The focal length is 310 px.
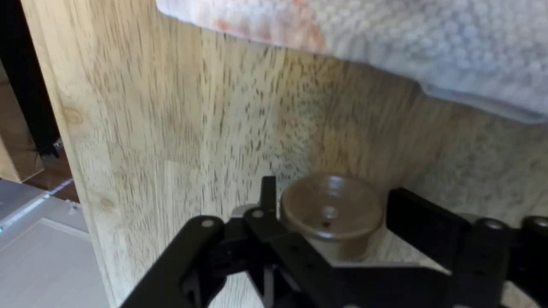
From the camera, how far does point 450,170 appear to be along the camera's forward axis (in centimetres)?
14.1

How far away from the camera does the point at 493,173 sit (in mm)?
136

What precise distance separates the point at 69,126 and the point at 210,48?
0.119 meters

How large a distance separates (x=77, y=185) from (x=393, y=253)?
0.222 metres

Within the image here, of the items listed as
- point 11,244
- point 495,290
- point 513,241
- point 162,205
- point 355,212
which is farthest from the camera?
point 11,244

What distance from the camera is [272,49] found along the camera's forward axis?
13.6 centimetres

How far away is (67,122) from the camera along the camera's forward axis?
198 millimetres

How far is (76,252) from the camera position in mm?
1640

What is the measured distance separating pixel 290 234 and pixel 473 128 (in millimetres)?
88

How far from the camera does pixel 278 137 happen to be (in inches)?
6.20

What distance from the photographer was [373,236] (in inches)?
5.38

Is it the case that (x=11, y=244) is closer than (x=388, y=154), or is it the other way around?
(x=388, y=154)

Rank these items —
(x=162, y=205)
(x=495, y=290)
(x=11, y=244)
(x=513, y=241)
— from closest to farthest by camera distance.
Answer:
1. (x=495, y=290)
2. (x=513, y=241)
3. (x=162, y=205)
4. (x=11, y=244)

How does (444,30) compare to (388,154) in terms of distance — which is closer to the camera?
(444,30)

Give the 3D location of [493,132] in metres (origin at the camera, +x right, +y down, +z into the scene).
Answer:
(0.088, -0.010, 0.127)

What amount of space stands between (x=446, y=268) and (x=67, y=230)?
2.084 m

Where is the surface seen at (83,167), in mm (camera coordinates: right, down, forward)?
(-132, 8, 216)

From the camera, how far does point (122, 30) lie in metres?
0.152

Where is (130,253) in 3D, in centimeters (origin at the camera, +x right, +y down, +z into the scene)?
(-11.7, 7.8, 25.3)

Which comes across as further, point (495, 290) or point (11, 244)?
point (11, 244)

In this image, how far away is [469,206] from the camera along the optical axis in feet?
0.482

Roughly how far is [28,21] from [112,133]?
70mm

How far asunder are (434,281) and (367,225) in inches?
2.06
